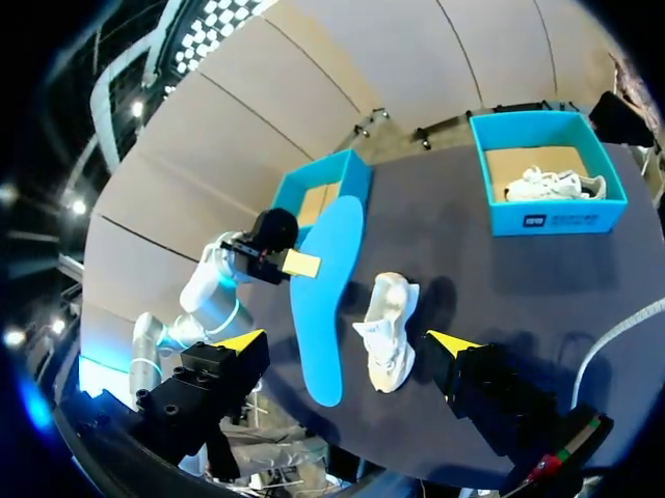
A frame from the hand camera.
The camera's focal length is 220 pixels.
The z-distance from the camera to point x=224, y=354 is 6.5 cm.
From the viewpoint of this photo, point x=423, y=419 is 38.6 cm away.
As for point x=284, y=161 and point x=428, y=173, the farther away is point x=284, y=161.
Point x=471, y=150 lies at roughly 56.2 cm from the camera.
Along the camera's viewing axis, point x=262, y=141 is 176.4 cm out.
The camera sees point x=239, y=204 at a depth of 184.1 cm.
